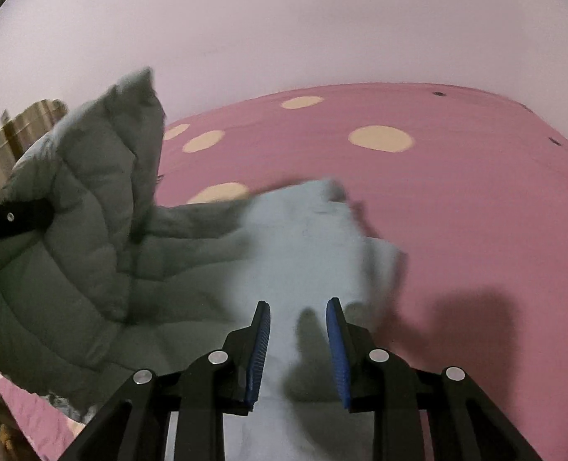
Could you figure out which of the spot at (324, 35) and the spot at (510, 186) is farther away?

spot at (324, 35)

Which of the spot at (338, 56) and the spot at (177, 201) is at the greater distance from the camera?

spot at (338, 56)

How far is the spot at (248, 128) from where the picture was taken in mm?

546

